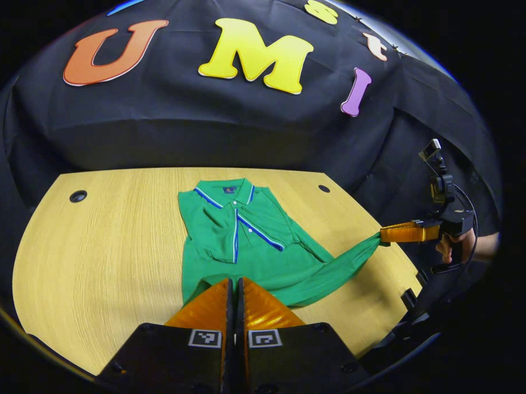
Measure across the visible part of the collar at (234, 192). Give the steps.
Actual span ≈ 14.1 cm
Edges: (200, 194), (254, 192)
Span in the image = sqrt((254 - 200)^2 + (194 - 192)^2) = 54 px
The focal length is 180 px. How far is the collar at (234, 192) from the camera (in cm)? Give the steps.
Depth = focal length * actual span / span in the image = 180 * 14.1 / 54 = 47.0 cm
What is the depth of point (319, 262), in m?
0.324
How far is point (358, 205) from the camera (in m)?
0.566
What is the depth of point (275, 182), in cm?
57.0
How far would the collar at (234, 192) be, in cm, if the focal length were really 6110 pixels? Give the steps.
Depth = focal length * actual span / span in the image = 6110 * 14.1 / 54 = 1595.4 cm
